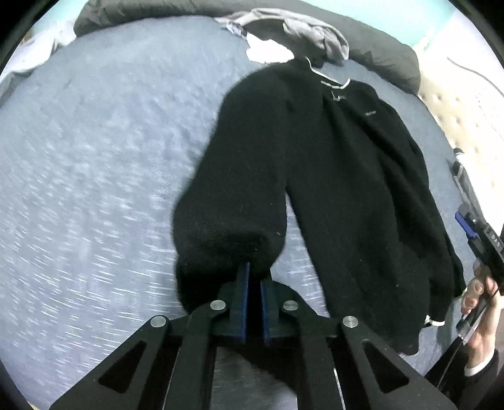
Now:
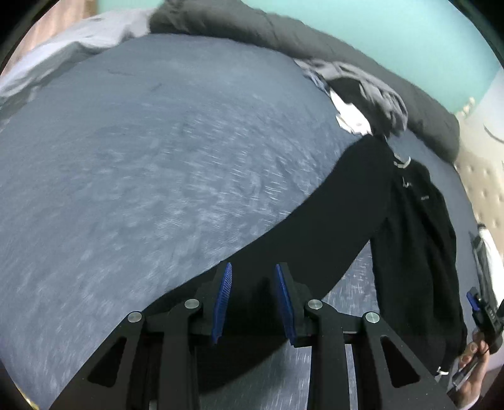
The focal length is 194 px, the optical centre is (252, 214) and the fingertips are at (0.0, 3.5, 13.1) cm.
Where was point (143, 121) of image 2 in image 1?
[49, 114]
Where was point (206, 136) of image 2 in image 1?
[95, 106]
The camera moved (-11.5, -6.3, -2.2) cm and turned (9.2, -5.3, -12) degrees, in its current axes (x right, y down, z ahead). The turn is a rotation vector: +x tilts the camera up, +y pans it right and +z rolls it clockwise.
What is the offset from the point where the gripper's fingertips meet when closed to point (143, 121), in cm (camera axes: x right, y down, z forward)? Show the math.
In image 1: (49, 114)
Lens distortion: too large to triangulate
Depth ≈ 22.5 cm
Right of the camera ≈ -15.9 cm
Down from the camera ≈ -13.5 cm
From the fingertips = (right, down, depth) - fingertips = (-15.9, -13.5, 22.5) - (0.0, 3.5, 13.1) = (-15.9, -17.0, 9.4) cm
Between the fingers? no
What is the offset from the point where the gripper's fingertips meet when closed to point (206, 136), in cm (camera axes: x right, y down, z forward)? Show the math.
In image 1: (95, 106)
Lens distortion: too large to triangulate
Depth ≈ 24.3 cm
Right of the camera ≈ -6.2 cm
Down from the camera ≈ -10.6 cm
From the fingertips = (right, down, depth) - fingertips = (-6.2, -10.6, 24.3) - (0.0, 3.5, 13.1) = (-6.2, -14.1, 11.2) cm
Between the fingers? no
